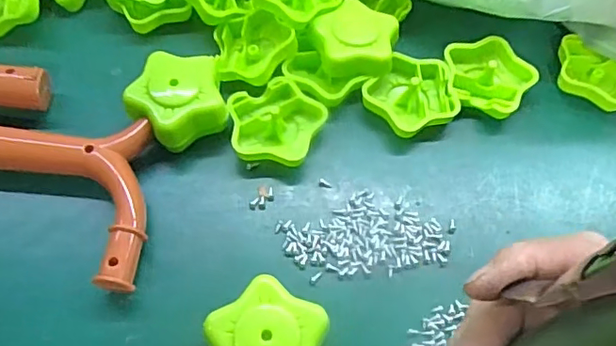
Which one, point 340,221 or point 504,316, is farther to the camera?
point 340,221

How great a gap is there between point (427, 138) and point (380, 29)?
87mm

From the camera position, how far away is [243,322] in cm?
29.5

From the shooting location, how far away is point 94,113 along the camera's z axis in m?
0.398

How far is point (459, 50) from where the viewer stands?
1.381ft

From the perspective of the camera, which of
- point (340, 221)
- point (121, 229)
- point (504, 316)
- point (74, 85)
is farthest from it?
point (74, 85)

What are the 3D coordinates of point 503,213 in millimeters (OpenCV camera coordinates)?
(132, 28, 372)

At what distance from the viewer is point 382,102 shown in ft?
1.303

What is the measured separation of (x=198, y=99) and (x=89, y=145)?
7.5cm

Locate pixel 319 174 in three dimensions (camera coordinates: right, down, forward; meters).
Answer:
(0.008, 0.001, 0.381)

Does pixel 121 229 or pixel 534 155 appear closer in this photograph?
pixel 121 229

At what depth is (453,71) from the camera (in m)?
0.405

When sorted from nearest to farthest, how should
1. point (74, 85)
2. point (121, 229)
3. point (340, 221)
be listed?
1. point (121, 229)
2. point (340, 221)
3. point (74, 85)

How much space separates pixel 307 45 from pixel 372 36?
0.049 metres

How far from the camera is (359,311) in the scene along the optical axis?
33.9cm

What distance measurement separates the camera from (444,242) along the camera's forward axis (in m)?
0.359

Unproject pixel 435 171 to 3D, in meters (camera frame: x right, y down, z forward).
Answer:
(0.091, -0.001, 0.390)

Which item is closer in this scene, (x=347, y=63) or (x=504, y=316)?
(x=504, y=316)

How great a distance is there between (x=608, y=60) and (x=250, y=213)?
296mm

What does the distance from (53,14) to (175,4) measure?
0.309 feet

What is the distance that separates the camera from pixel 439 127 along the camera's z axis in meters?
0.402

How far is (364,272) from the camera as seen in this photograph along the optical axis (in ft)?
1.144

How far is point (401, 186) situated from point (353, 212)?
0.134 ft
